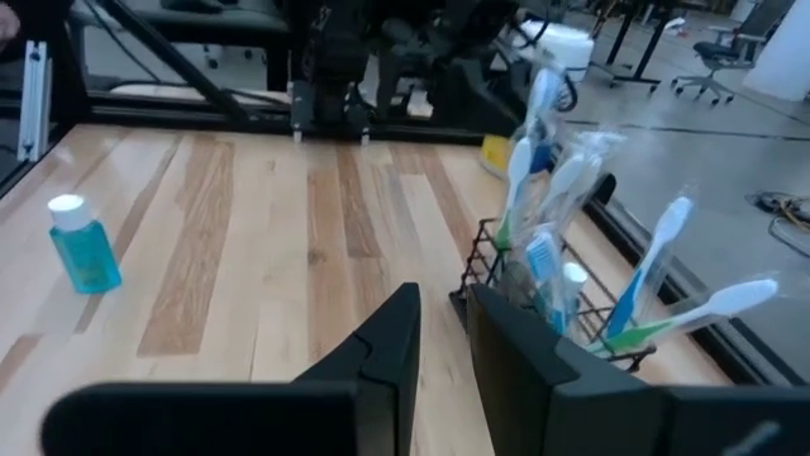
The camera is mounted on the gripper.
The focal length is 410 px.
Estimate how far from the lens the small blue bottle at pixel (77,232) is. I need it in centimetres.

32.5

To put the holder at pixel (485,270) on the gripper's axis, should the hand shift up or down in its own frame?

down

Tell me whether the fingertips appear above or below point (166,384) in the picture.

above

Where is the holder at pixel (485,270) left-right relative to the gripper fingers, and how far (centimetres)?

right by 6.1

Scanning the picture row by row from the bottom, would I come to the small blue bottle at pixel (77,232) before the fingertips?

no

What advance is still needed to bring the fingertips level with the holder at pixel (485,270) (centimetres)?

23.9

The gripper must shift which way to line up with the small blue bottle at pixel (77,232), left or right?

left

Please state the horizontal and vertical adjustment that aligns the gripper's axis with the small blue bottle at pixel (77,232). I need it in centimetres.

left by 27.3, down by 6.1

